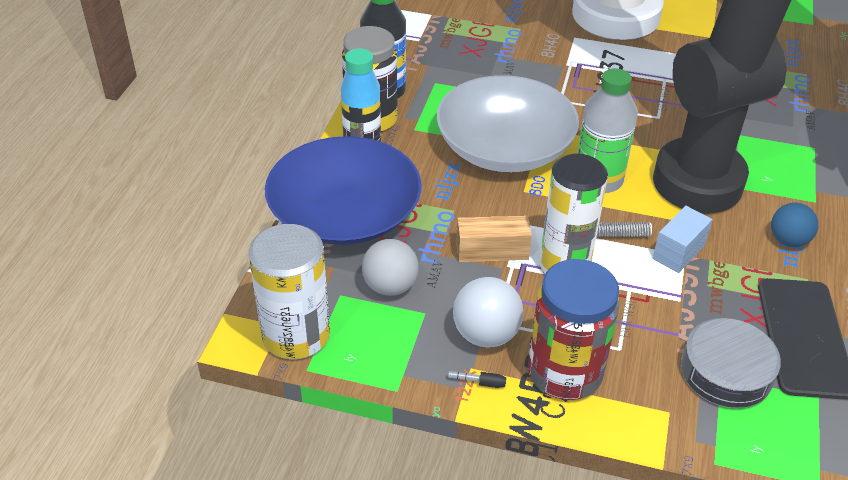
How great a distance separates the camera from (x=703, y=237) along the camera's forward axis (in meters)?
1.040

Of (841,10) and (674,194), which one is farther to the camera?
(841,10)

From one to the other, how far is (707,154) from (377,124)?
363 mm

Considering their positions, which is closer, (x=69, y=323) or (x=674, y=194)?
(x=674, y=194)

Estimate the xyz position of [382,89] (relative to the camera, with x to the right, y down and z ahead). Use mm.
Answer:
(-48, -173, 1142)

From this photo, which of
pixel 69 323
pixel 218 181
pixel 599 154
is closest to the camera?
pixel 599 154

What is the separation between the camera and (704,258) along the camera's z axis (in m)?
1.048

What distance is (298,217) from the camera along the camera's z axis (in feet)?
3.516

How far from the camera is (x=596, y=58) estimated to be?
1.307 metres

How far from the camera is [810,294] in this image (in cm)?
100.2

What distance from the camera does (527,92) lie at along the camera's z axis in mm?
1202

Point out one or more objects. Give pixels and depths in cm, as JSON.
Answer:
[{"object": "ball", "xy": [390, 267], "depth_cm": 96.5}, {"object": "bottle", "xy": [610, 126], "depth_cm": 105.2}]

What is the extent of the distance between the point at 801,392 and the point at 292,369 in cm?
47.2

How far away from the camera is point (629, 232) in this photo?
1054 mm

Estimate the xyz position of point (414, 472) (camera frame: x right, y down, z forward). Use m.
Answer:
(-0.018, 0.432, 1.849)

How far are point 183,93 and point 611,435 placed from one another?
204.1 cm

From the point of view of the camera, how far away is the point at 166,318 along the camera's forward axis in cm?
210.8

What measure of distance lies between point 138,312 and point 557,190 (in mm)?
1402
